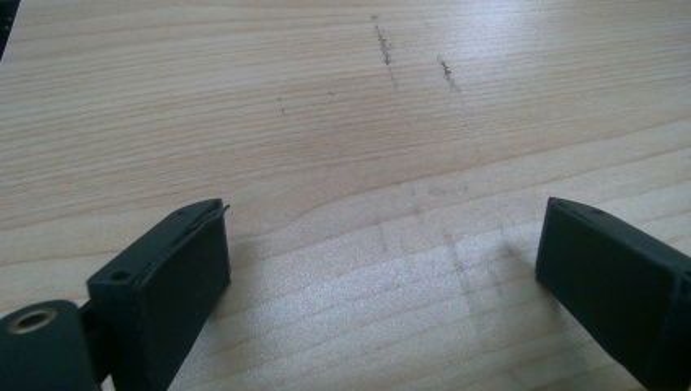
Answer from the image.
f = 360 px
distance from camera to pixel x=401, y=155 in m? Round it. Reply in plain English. About 0.12 m from the camera.
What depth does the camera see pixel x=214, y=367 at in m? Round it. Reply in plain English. Pixel x=214, y=367 sits about 0.09 m away.
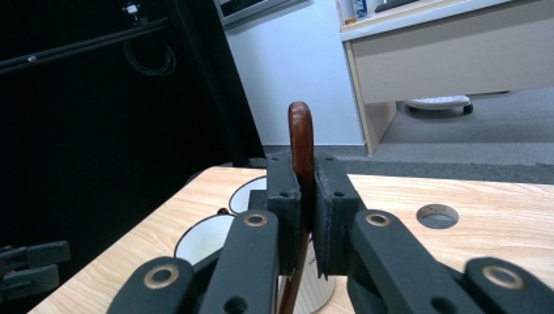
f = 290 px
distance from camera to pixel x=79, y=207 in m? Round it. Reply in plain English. About 1.22 m from the camera.
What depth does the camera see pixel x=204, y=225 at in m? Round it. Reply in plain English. Pixel x=204, y=225 sits about 0.37 m away.
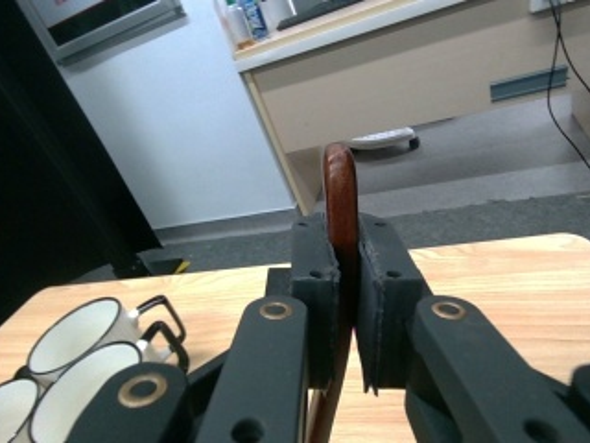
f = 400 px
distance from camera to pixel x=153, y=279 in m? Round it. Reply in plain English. About 0.59 m from the camera.
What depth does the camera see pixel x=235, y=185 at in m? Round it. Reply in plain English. Pixel x=235, y=185 sits about 1.74 m away.
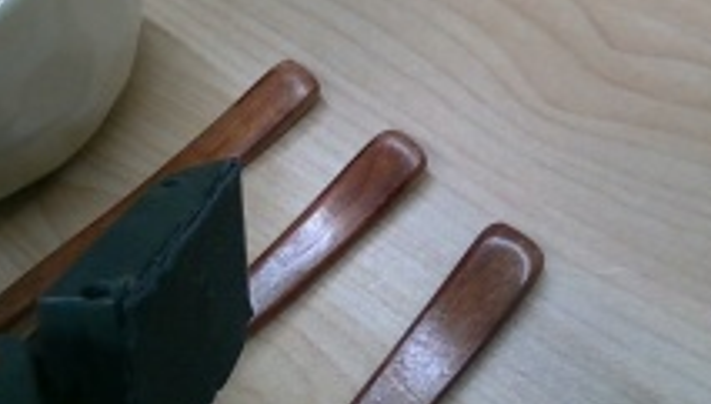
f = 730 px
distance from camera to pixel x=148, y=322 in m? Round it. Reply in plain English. About 0.07 m from the camera.
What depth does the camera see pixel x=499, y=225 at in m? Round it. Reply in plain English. Pixel x=499, y=225 sits about 0.16 m away.
